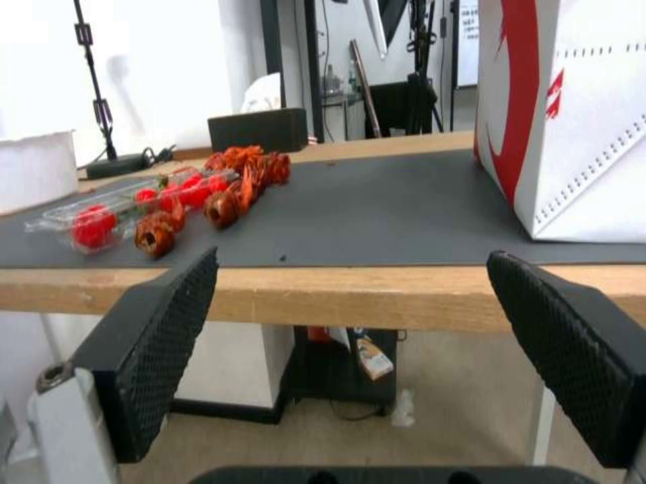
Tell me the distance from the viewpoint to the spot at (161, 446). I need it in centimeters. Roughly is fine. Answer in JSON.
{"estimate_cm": 118}
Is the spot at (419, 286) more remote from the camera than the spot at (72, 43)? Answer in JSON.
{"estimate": false}
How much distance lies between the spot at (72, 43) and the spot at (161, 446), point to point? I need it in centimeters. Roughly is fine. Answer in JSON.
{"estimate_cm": 106}
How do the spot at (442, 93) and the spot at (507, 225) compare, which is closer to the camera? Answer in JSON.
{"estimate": "spot at (507, 225)"}
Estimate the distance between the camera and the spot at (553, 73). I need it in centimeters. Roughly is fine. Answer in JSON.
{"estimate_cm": 22}
